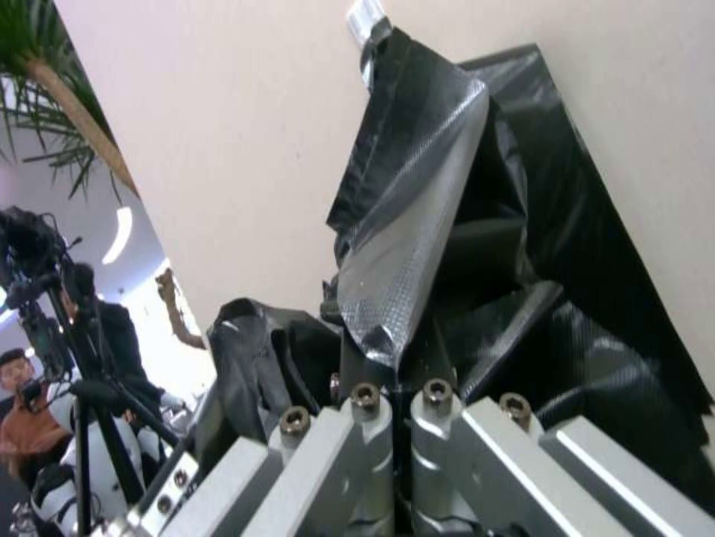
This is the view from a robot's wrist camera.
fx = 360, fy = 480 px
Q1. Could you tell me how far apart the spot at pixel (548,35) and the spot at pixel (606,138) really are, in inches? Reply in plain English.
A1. A string stretched from the spot at pixel (548,35) to the spot at pixel (606,138) would measure 4 in.

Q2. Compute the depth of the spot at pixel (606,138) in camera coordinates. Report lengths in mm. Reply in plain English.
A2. The spot at pixel (606,138) has a depth from the camera of 367 mm.

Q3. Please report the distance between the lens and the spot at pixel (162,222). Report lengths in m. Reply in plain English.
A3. The camera is separated from the spot at pixel (162,222) by 0.75 m.

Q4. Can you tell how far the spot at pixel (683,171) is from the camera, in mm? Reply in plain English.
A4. Measured from the camera, the spot at pixel (683,171) is 344 mm away.

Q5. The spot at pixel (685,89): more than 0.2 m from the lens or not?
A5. yes

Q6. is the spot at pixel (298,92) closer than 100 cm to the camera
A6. yes

